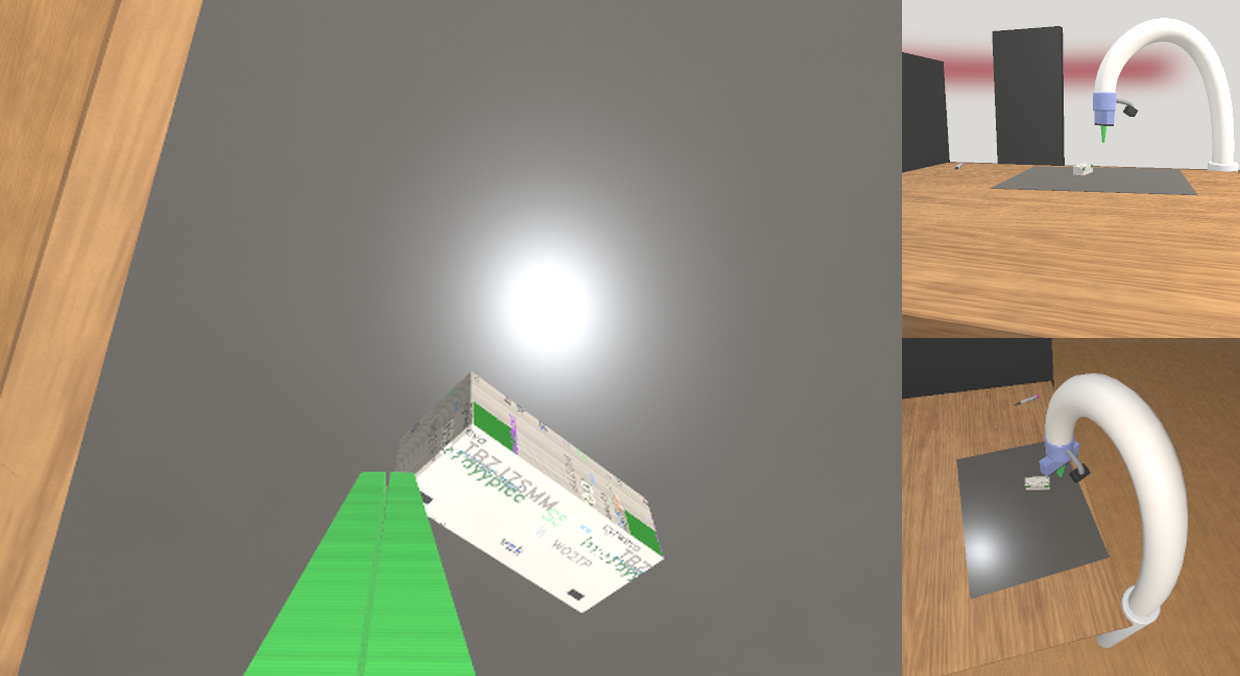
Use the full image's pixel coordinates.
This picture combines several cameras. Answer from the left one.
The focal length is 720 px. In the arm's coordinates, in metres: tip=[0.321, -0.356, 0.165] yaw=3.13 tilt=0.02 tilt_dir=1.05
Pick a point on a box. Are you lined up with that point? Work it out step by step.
Box: at (528, 495)
Spot straight below the gripper: (420, 247)
Error right in the picture ≈ 0.030 m
Error up in the picture ≈ -0.062 m
Picture right, in the arm's axes = (cos(yaw), sin(yaw)) = (cos(3.13), sin(3.13)) = (-1.000, 0.012)
Picture up, in the arm's axes = (-sin(yaw), cos(yaw)) = (-0.012, -1.000)
Move = error right × picture right + error up × picture up = 0.030 × (-1.000, 0.012) + (-0.062) × (-0.012, -1.000) = (-0.029, 0.062) m
New position = tip + move = (0.321, -0.356) + (-0.029, 0.062) = (0.292, -0.294) m
Distance to move = √((-0.029)² + 0.062²) = 0.068 m
Lined up (within 0.02 m)? 0.068 ≥ 0.02, so no
